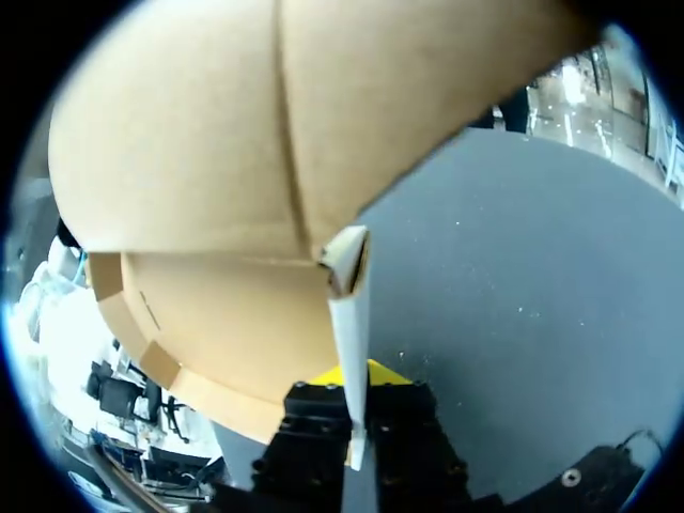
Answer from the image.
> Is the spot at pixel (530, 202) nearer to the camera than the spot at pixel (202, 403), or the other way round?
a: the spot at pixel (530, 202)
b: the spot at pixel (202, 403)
b: the spot at pixel (202, 403)
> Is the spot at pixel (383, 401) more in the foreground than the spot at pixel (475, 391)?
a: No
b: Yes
b: Yes
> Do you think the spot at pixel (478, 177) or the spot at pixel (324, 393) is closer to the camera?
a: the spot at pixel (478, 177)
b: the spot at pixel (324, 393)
b: the spot at pixel (324, 393)
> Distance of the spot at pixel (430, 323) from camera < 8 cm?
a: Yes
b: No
b: No
